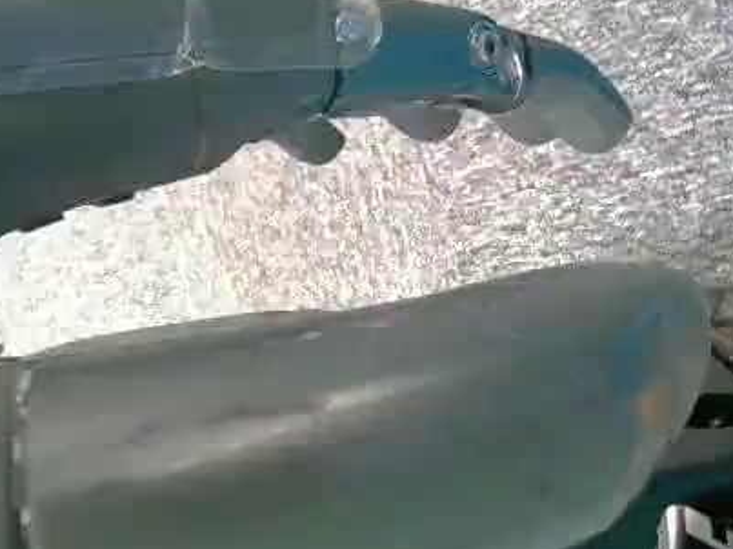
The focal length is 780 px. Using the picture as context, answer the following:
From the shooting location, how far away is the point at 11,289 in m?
1.01

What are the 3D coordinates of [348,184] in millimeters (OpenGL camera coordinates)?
(-13, 75, -653)

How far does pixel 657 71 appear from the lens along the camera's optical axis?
1.592ft

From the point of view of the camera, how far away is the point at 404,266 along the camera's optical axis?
630 millimetres

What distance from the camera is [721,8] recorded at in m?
0.45

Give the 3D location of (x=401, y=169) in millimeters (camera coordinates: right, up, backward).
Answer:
(29, 83, -619)

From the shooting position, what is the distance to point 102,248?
0.88 metres

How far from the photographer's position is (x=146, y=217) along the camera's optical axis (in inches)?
32.47

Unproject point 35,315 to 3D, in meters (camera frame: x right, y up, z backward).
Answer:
(-0.394, -0.049, -0.983)

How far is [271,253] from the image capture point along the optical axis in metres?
0.72

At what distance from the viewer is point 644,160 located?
498 mm

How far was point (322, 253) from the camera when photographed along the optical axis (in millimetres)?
680
